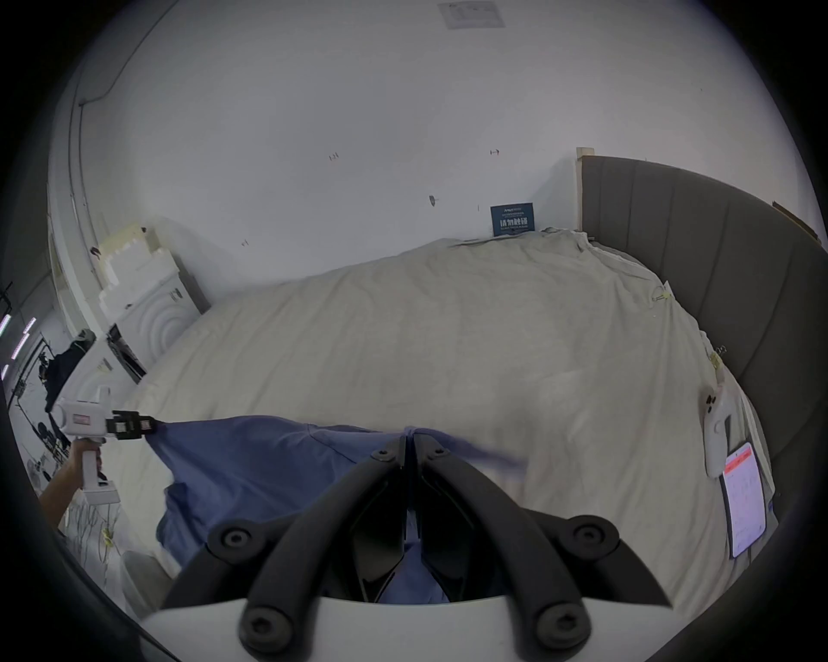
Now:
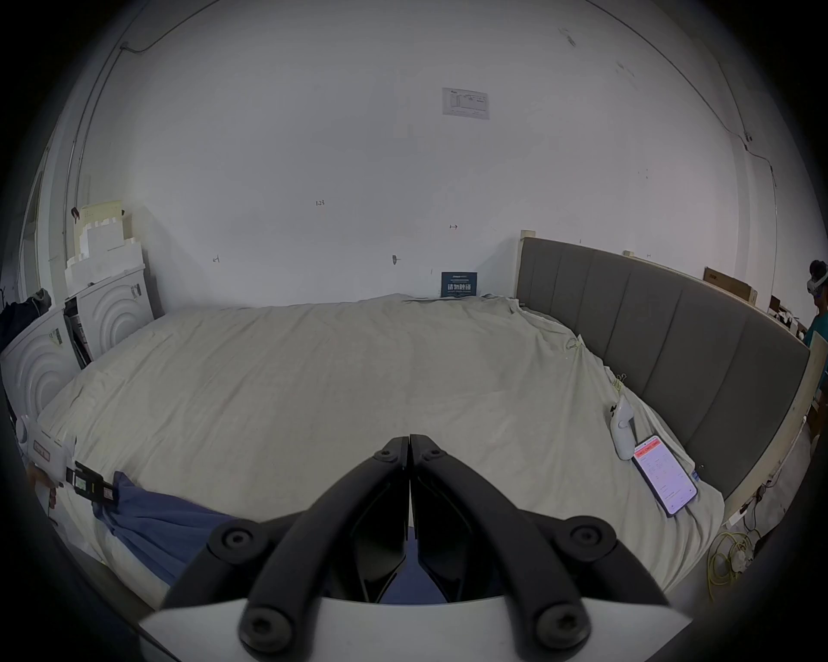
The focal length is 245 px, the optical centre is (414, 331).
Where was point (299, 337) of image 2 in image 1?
[332, 310]
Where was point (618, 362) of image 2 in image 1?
[716, 329]
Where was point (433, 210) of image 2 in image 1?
[466, 136]
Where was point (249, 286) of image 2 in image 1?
[284, 260]
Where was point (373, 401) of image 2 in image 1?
[408, 391]
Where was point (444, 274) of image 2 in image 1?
[494, 209]
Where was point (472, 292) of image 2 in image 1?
[530, 227]
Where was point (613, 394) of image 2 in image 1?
[710, 374]
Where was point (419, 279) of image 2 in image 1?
[466, 219]
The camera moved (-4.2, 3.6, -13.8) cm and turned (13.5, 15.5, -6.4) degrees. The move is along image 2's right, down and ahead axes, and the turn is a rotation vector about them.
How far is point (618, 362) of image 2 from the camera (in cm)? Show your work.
Match in image 1: (716, 329)
Lens distortion: too large to triangulate
Depth by eye ≈ 46.6 cm
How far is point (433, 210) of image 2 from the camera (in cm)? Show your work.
Match in image 1: (466, 136)
Lens distortion: too large to triangulate
Depth by eye ≈ 102.6 cm
